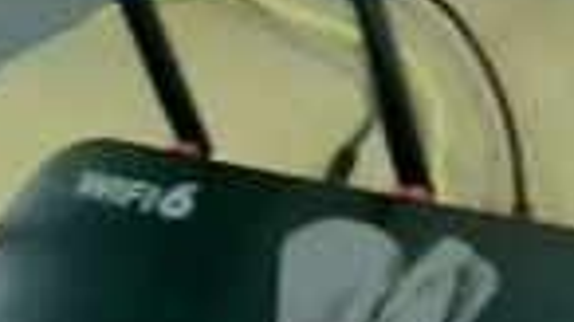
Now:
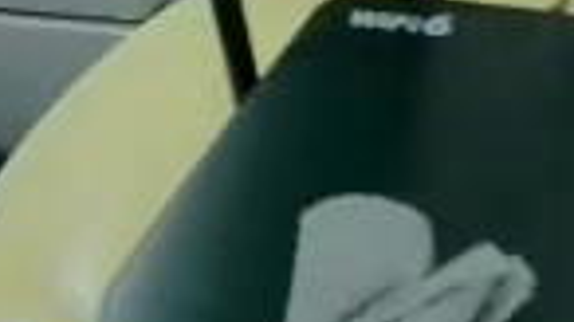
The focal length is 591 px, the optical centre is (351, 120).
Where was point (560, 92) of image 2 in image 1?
hidden
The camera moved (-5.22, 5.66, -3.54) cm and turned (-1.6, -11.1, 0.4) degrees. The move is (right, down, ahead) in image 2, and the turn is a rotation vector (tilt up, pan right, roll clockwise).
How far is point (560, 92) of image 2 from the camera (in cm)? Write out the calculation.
In image 1: hidden, so can't triangulate
Estimated depth ≈ 18.8 cm
